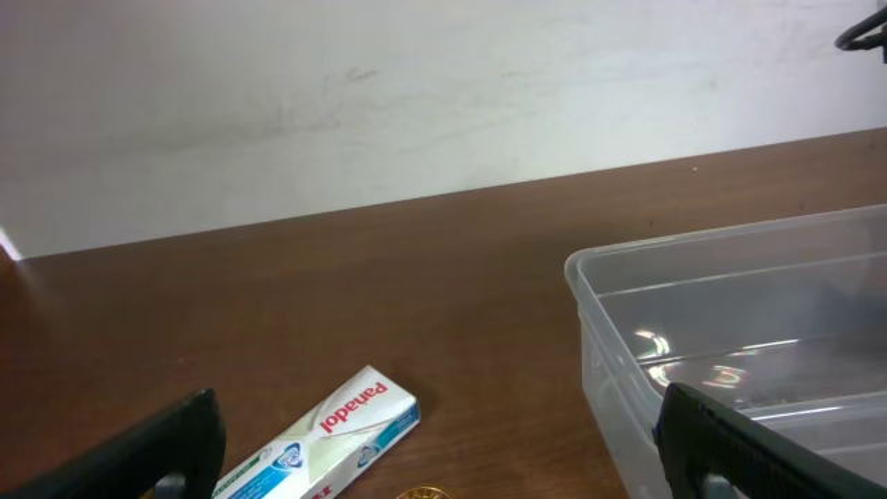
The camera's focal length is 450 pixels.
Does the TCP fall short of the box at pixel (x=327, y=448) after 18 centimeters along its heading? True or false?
false
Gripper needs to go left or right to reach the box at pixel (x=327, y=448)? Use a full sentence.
The lateral correction needed for the box at pixel (x=327, y=448) is to the left.
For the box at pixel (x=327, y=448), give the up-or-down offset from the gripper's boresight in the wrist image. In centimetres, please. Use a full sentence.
The TCP, moving up or down in the tool frame to center on the box at pixel (x=327, y=448), needs to go 14.1 centimeters down.
